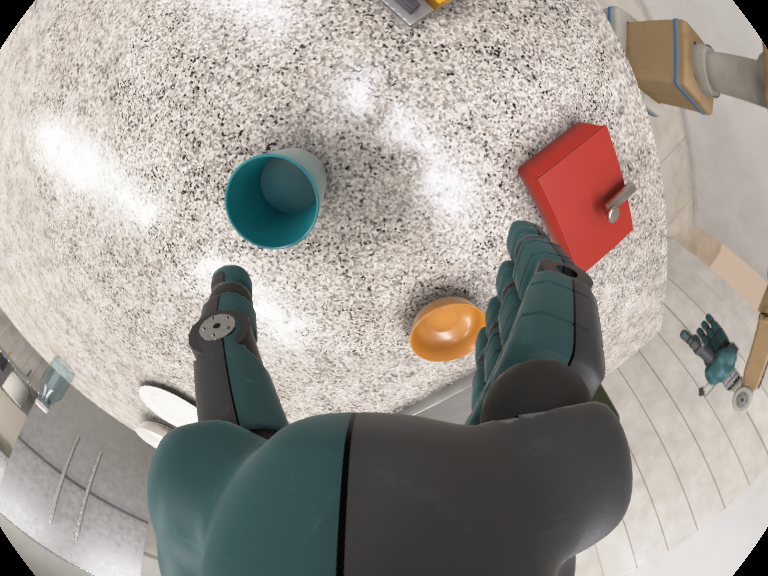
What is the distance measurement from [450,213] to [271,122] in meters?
0.241

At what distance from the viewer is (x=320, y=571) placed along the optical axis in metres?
0.014

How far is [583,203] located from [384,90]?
271mm

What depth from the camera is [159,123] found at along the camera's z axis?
0.707 feet

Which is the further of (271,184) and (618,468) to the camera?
(271,184)

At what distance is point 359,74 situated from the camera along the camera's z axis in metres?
0.225

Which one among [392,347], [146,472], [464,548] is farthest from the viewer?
[146,472]

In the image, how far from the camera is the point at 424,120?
259mm

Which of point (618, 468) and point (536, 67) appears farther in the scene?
point (536, 67)

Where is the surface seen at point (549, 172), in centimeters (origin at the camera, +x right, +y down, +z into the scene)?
(18.3, -12.7, 24.4)

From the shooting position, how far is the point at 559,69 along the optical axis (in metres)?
0.211

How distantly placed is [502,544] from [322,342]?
1.455ft

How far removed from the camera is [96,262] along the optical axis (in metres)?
0.307

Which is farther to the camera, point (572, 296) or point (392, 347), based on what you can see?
point (392, 347)

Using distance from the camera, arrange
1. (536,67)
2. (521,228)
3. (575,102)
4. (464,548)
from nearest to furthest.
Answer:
(464,548)
(521,228)
(536,67)
(575,102)

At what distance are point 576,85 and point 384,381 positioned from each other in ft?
1.936

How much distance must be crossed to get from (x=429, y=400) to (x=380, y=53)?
60.0 cm

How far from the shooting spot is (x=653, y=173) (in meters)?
0.282

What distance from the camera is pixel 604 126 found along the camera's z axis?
8.12 inches

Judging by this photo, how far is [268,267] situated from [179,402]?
565 millimetres

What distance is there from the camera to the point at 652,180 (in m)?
0.289

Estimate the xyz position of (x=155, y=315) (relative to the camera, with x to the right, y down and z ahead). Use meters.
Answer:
(-0.431, 0.052, 0.386)

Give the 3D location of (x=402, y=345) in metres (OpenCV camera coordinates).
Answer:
(0.032, 0.098, 0.457)
